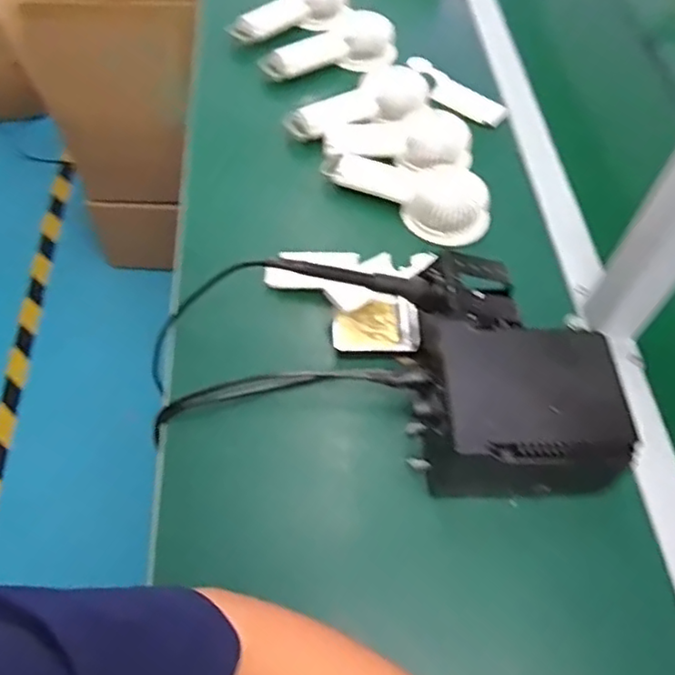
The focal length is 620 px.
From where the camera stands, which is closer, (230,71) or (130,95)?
(230,71)

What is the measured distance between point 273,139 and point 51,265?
103.1cm

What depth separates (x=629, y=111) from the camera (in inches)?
45.64

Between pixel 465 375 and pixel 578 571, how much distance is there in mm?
181

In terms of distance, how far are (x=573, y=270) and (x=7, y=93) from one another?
1.62 metres

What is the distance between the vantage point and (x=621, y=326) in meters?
0.55

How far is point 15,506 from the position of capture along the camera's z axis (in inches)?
49.42

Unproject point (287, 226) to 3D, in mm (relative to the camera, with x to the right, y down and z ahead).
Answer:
(-54, -120, 670)

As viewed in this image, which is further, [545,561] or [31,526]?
[31,526]

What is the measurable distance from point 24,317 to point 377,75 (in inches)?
43.46

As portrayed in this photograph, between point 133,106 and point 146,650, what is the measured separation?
1244mm

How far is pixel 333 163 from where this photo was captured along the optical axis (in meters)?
0.68

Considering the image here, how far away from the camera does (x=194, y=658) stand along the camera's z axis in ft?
1.11

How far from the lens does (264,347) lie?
0.62 m

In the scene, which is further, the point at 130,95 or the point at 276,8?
the point at 130,95

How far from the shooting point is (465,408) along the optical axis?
0.45 metres

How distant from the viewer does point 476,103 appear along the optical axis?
2.520ft

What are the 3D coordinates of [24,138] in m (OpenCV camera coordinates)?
(-0.911, -0.578, 1.794)

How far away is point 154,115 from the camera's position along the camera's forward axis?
1342 mm

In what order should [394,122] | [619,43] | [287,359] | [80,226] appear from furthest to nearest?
[80,226] → [619,43] → [394,122] → [287,359]

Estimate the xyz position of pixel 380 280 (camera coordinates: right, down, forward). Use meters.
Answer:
(0.037, -0.048, 0.524)

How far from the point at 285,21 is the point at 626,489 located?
715 mm

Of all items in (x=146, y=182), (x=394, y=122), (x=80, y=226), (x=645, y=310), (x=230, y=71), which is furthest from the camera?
(x=80, y=226)
